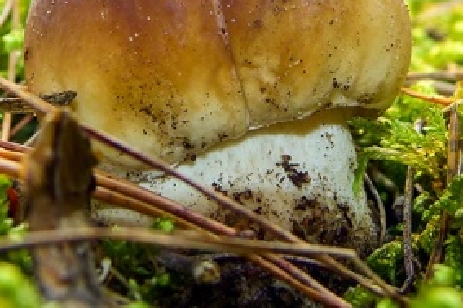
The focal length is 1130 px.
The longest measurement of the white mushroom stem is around 1.1 inches.
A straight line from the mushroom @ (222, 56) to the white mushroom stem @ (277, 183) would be 0.6 inches long.
